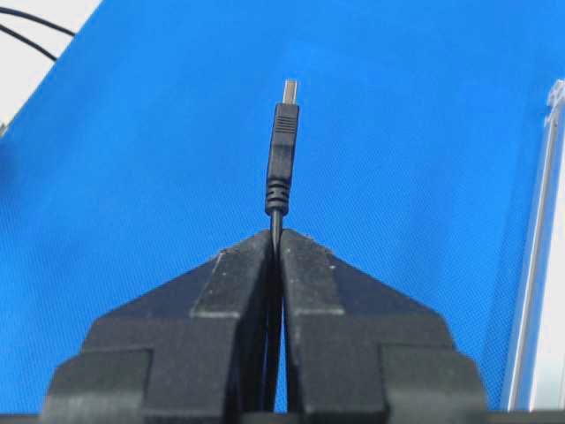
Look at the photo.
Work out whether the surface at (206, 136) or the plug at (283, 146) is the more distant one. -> surface at (206, 136)
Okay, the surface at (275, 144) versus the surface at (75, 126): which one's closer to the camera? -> surface at (275, 144)
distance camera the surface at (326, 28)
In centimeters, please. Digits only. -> 31.2
